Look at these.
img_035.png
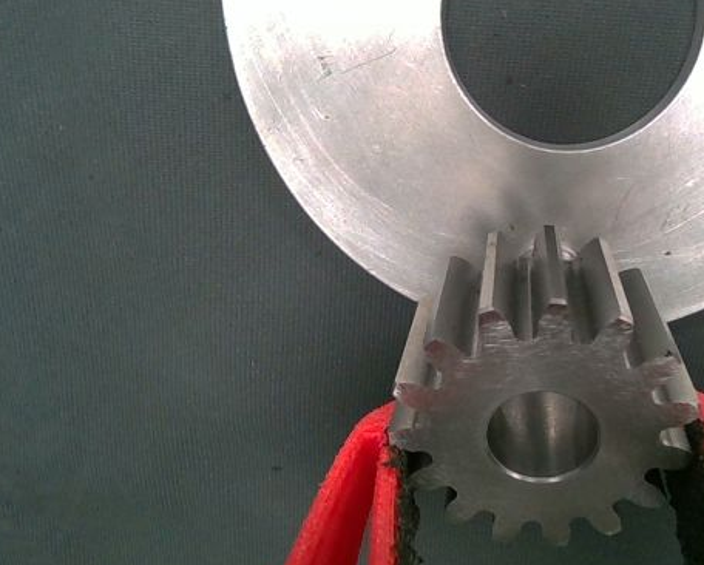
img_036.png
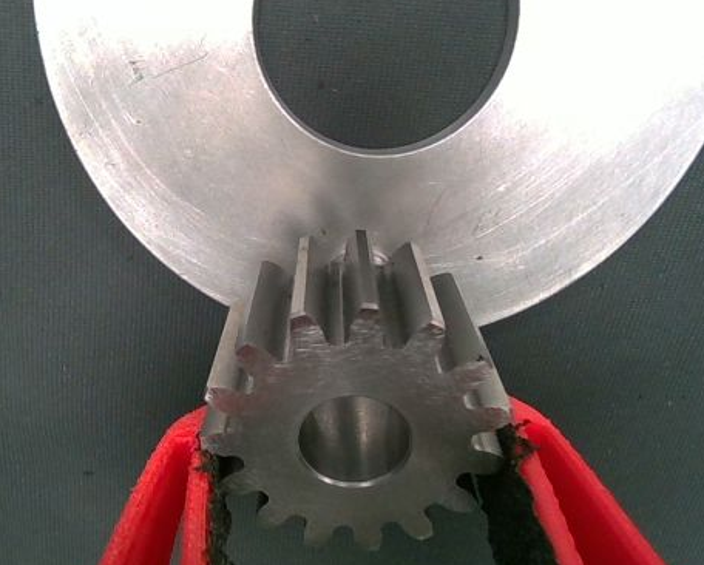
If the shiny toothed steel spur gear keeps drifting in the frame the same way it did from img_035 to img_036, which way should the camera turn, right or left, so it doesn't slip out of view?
Left.
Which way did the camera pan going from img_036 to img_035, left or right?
Left.
